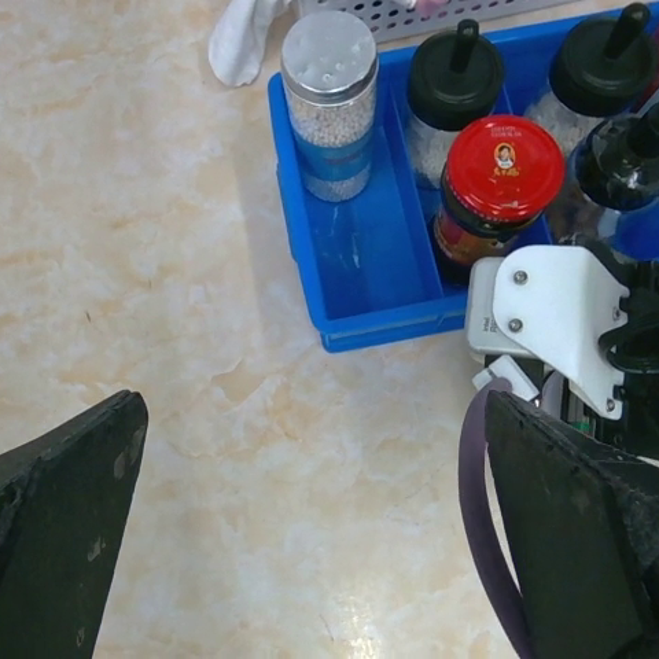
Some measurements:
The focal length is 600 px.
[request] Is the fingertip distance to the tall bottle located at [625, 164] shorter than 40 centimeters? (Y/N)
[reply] Y
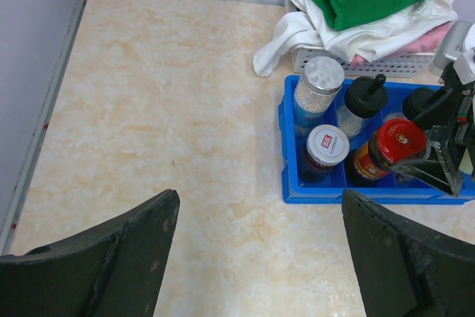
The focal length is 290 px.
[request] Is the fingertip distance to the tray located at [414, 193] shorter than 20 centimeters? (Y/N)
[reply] N
